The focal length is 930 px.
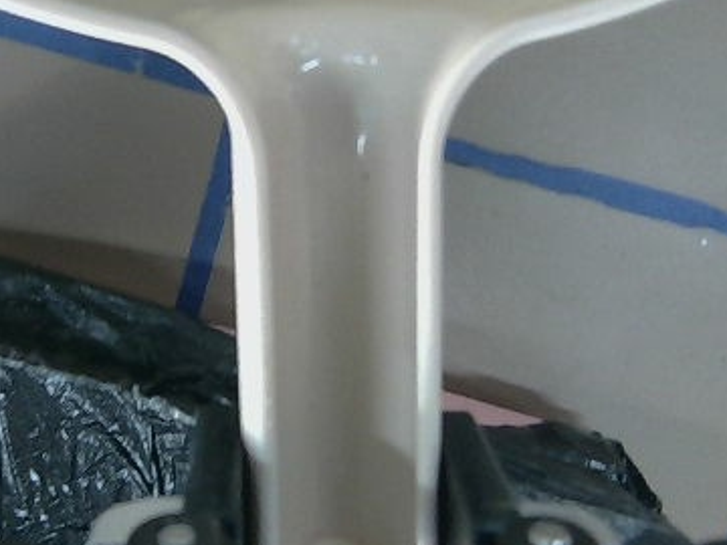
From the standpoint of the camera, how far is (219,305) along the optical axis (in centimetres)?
35.2

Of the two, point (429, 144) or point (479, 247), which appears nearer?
point (429, 144)

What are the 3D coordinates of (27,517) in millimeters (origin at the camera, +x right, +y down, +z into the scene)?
(-128, 94, 346)

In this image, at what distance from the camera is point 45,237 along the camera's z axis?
0.339 meters

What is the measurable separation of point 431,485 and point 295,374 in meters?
0.026

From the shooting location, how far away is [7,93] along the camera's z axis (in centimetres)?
33.0

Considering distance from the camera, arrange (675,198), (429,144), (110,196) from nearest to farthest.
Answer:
1. (429,144)
2. (110,196)
3. (675,198)

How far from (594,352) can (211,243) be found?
15.2 centimetres

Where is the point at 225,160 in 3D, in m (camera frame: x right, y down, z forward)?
(-0.052, -0.042, 0.345)

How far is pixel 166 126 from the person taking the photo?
339 mm

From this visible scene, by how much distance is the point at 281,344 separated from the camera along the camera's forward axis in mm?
142

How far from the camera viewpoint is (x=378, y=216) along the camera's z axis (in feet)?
0.468

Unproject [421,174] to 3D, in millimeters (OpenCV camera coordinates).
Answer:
(8, -14, 138)

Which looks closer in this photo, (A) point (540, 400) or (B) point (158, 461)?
(B) point (158, 461)

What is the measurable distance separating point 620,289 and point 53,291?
210mm

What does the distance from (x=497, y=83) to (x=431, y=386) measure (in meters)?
0.230

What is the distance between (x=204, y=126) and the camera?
34.2 cm

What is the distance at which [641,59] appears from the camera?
0.356 meters

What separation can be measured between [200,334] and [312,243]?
179 mm

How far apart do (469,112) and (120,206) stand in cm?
13.4

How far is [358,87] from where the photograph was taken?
0.142 m

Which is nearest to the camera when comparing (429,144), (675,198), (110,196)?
(429,144)

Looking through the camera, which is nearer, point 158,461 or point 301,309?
point 301,309
